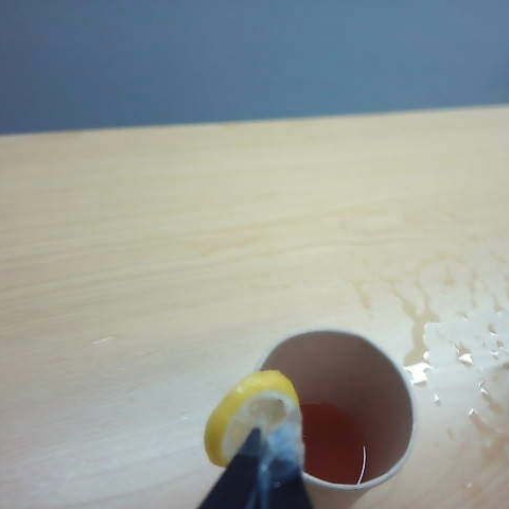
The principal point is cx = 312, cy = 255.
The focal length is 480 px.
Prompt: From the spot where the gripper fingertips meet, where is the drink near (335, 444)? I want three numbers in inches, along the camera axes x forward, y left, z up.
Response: 6.5, -0.9, -2.5

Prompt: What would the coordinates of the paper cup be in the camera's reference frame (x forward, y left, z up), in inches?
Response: 9.7, -0.5, -2.3

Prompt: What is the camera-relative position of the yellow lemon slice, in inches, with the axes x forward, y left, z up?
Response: 7.7, 0.8, -2.4

